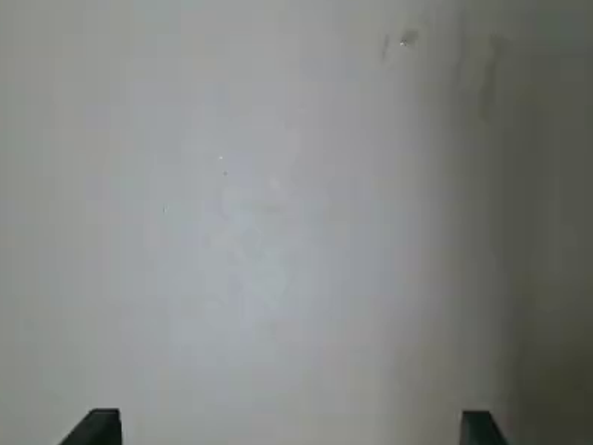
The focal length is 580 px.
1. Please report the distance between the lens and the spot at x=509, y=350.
~23.3 inches
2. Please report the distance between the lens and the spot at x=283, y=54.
~21.7 inches
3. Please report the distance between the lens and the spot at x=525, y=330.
~23.1 inches
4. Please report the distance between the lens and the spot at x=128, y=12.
~21.9 inches
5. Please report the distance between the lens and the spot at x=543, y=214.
~22.0 inches
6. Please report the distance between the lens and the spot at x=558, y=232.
~22.1 inches
